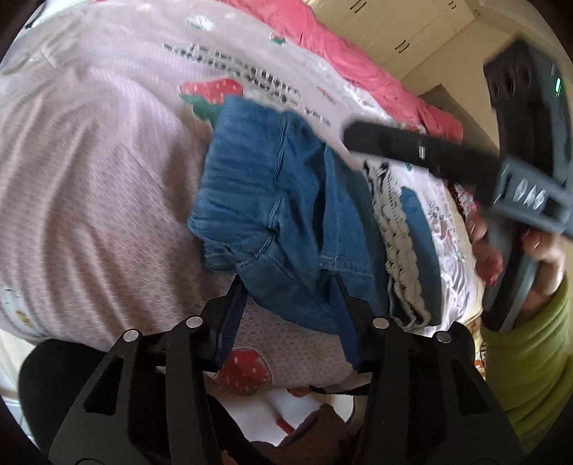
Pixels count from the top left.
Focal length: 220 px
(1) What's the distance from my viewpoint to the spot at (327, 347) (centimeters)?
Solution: 14.8cm or so.
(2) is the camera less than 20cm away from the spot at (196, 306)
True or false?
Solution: true
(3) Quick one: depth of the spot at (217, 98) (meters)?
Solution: Roughly 0.184m.
